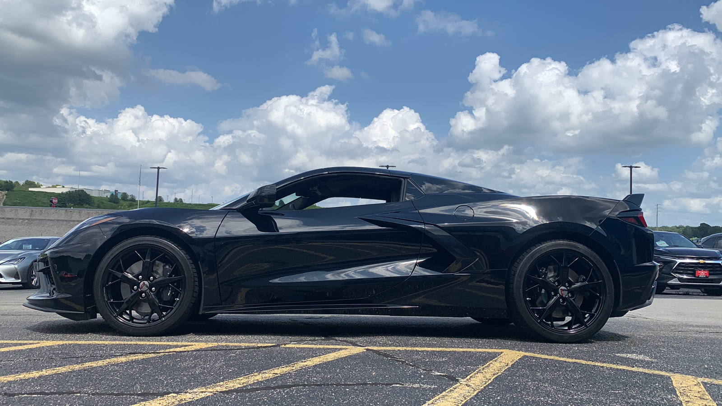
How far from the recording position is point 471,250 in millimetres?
3908

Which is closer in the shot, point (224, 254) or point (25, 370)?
point (25, 370)

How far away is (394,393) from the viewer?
95.2 inches

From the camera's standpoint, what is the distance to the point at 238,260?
12.7ft

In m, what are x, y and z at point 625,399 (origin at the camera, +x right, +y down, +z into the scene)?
(1.19, 0.88, 2.40)

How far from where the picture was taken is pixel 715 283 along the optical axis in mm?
11320

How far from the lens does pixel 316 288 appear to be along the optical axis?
384cm

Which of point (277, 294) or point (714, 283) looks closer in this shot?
point (277, 294)

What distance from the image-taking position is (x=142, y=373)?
2.71 meters

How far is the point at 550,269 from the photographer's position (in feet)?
12.9

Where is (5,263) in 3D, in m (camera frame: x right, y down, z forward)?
(-6.94, 1.19, 10.43)

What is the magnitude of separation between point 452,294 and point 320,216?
1.13 m

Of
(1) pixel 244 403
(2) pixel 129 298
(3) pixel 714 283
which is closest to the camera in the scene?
(1) pixel 244 403

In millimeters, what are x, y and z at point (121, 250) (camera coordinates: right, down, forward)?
(-1743, 347, 3889)

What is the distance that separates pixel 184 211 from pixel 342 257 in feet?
4.19

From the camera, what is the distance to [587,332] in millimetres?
3859

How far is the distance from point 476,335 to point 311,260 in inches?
57.2

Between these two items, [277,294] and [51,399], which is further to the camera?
[277,294]

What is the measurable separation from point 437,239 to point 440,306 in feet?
1.60

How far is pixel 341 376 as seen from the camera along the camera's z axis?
269 centimetres

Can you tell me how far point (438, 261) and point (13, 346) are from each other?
288 cm

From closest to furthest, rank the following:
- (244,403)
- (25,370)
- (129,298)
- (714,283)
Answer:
(244,403), (25,370), (129,298), (714,283)

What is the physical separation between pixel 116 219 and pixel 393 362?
7.75ft
